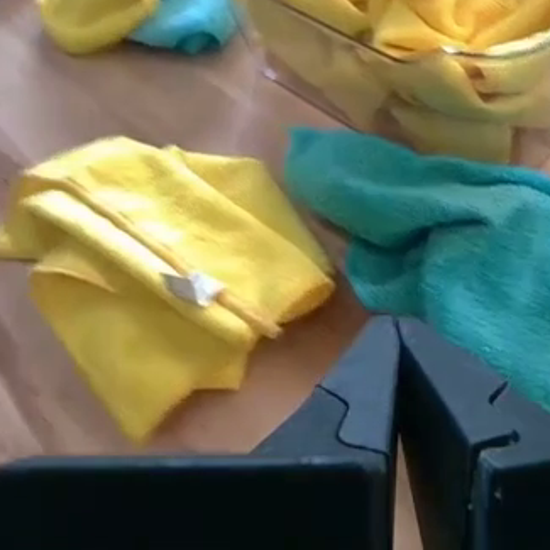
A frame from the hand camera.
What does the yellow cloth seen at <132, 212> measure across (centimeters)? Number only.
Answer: 14.1
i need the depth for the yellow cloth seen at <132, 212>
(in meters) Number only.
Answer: 0.308
